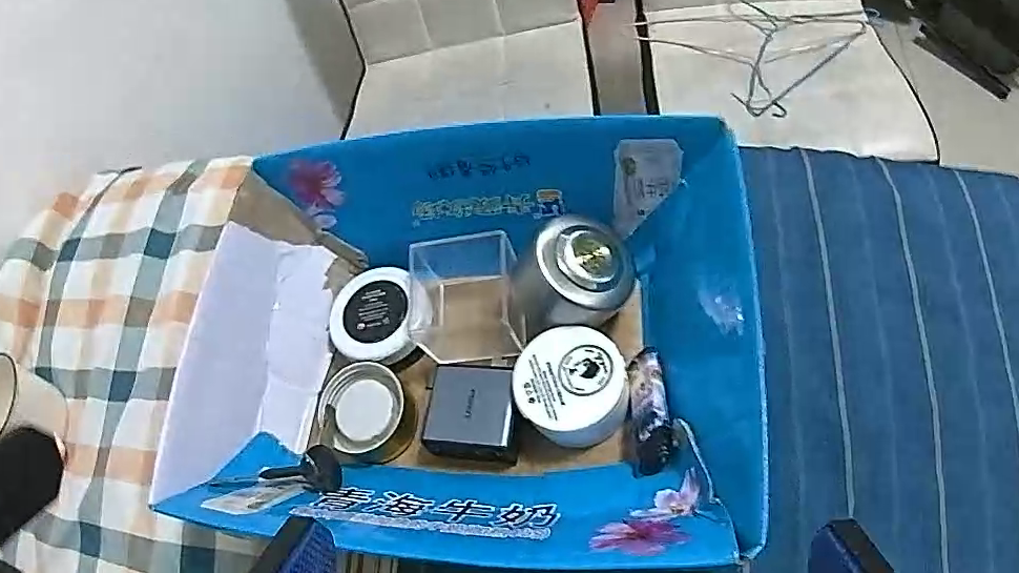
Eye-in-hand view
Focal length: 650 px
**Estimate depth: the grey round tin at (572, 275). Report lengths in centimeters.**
38.1 cm

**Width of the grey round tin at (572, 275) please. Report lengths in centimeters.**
7.5 cm

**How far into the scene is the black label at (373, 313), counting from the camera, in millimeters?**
432 mm

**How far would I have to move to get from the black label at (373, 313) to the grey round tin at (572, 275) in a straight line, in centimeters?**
14.7 cm

